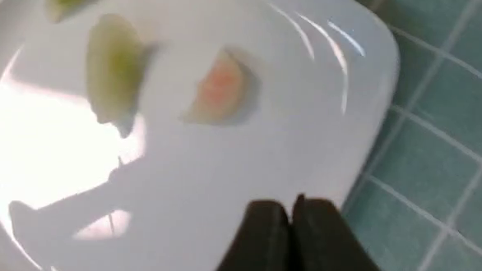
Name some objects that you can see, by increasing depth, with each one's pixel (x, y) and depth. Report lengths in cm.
- white dumpling: [220, 94]; 41.8 cm
- white dumpling: [115, 56]; 43.1 cm

